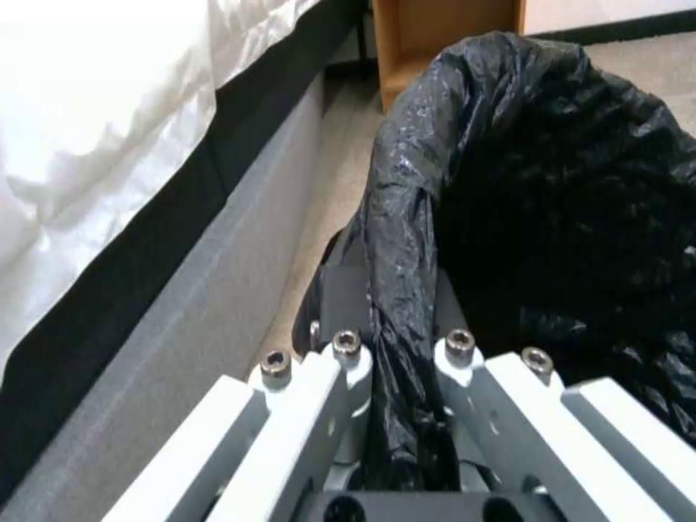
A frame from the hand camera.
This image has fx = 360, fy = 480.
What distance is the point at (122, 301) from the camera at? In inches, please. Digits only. 15
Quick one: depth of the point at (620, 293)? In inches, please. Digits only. 8
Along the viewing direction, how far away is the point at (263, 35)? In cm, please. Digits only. 56
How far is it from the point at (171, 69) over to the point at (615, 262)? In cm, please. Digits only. 39
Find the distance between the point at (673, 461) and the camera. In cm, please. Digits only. 6
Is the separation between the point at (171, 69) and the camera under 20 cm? no
